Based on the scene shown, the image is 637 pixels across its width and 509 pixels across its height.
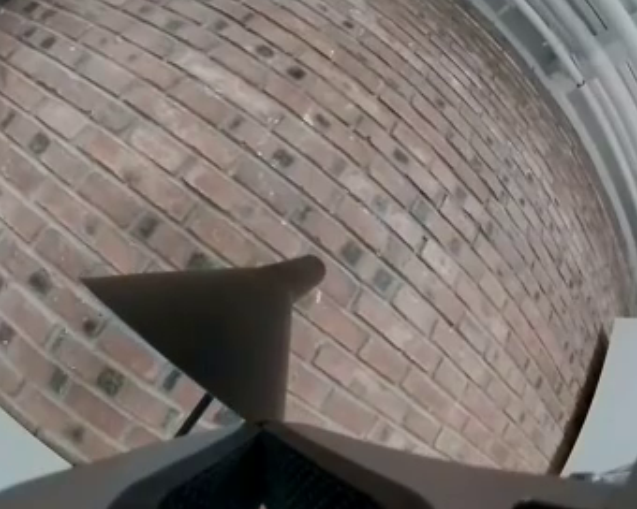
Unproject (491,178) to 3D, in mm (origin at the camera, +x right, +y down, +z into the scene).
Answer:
(450, -199, 704)

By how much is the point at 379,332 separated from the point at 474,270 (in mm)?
292

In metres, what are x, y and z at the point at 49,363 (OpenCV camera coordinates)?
(-0.398, 0.160, 0.284)

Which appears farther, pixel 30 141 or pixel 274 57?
pixel 274 57

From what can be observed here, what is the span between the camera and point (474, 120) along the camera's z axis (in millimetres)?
718

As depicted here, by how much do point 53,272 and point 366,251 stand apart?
527 millimetres

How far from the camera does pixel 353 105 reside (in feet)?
1.84

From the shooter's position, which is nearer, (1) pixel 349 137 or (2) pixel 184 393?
(2) pixel 184 393

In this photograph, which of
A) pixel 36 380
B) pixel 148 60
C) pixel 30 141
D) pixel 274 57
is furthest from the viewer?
pixel 274 57

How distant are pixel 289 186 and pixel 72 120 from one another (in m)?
0.40

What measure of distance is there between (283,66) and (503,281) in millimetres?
691

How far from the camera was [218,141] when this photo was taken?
444 millimetres

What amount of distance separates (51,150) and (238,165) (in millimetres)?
323

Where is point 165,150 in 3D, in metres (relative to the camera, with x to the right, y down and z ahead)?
(-0.240, -0.177, 0.407)

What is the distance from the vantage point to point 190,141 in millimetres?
425

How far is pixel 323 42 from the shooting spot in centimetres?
56.5

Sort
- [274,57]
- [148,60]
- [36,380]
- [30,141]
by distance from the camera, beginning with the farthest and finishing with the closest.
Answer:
[274,57] > [148,60] > [30,141] > [36,380]

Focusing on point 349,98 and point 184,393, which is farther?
point 349,98

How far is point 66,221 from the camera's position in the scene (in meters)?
0.33

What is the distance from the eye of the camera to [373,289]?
0.52 m

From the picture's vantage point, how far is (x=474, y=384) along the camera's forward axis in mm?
601

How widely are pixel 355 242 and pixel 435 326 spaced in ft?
0.81

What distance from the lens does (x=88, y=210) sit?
346 millimetres
